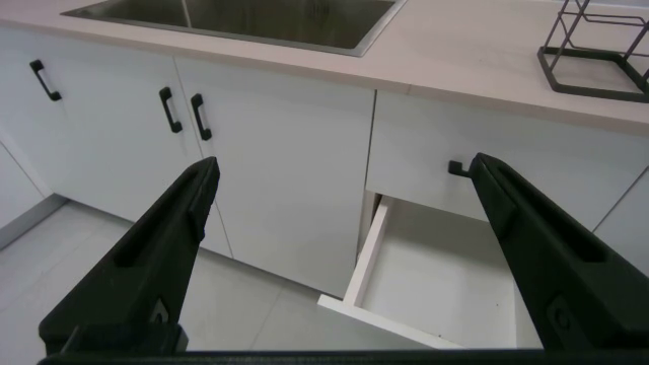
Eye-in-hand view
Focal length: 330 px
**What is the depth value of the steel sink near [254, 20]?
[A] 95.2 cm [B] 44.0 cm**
A

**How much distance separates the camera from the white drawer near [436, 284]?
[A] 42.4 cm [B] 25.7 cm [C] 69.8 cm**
C

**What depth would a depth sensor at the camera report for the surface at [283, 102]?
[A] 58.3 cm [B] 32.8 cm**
A

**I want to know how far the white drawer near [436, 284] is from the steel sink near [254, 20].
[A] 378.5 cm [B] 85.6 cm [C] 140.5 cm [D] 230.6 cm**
B

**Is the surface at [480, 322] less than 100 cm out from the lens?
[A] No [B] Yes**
B

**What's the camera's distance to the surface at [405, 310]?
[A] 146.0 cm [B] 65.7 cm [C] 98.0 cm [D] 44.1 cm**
B

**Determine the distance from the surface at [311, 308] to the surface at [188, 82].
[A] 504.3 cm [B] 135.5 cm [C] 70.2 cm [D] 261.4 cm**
C

